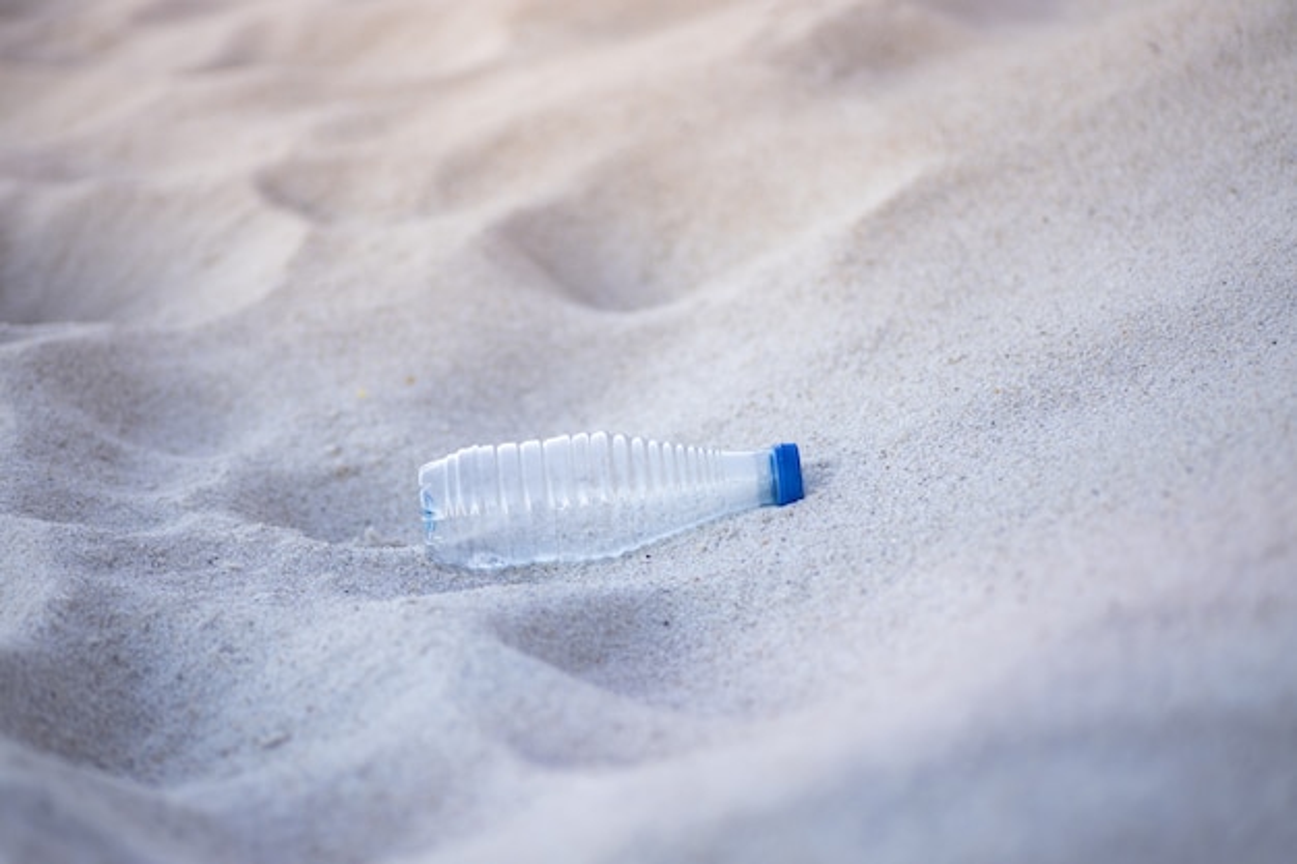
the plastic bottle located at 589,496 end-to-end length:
0.19 metres
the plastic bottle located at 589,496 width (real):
0.06 metres
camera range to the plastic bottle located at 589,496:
0.96 metres
